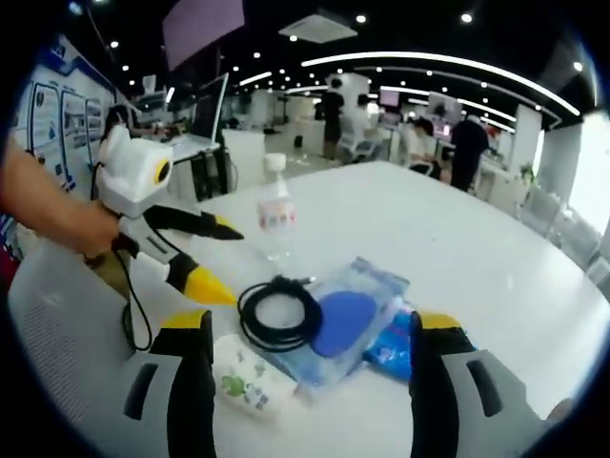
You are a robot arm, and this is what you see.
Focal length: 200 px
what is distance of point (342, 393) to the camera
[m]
0.159 m.

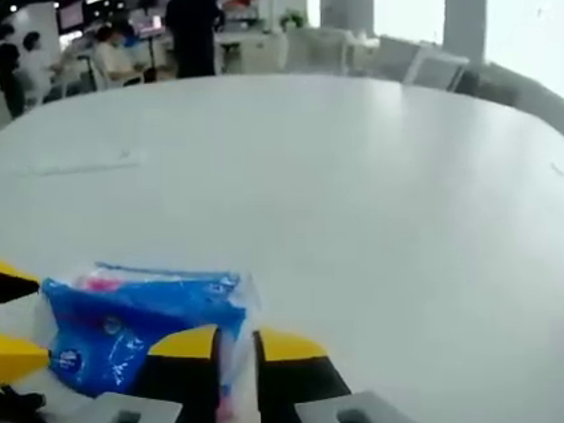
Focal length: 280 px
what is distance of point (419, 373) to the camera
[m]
0.146 m.

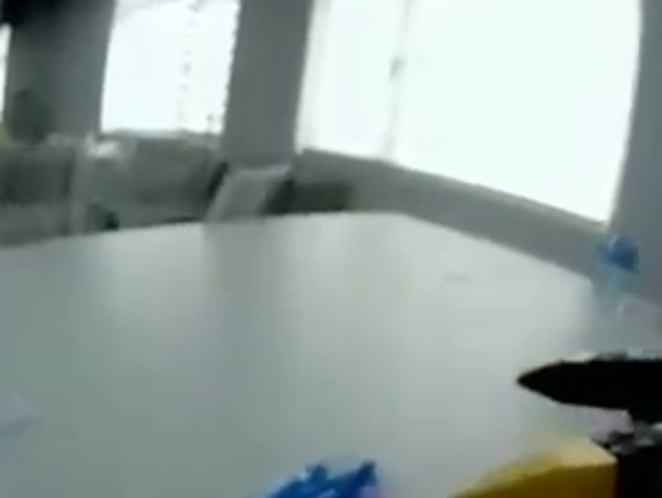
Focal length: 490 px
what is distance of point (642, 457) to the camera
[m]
0.114 m.

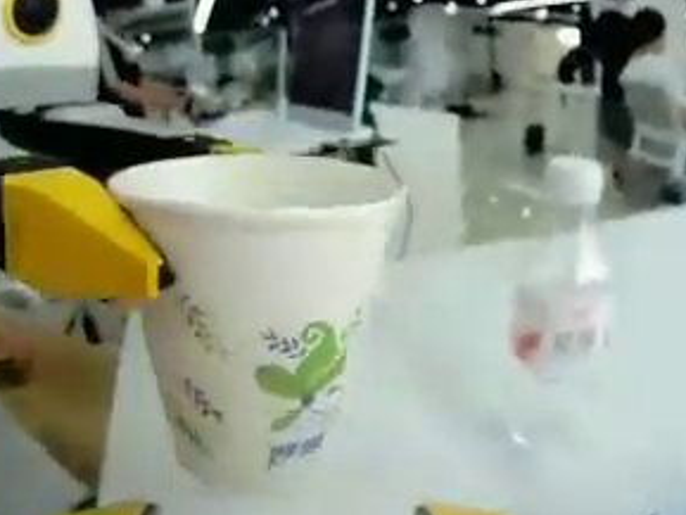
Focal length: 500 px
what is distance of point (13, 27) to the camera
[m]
0.145 m.

